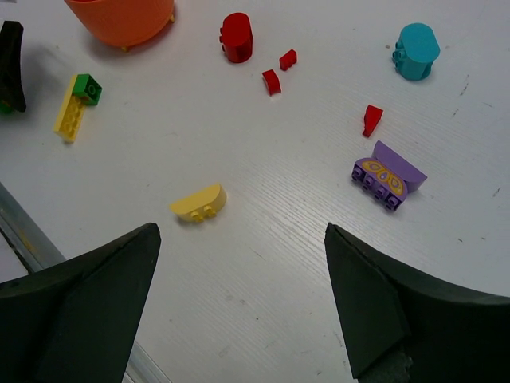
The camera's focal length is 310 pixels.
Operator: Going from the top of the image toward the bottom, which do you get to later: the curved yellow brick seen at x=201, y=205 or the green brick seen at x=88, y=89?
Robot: The curved yellow brick
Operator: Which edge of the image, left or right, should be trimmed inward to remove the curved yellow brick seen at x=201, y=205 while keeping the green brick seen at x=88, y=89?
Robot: Right
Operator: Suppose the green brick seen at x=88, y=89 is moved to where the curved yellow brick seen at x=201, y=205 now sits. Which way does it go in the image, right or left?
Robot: Right
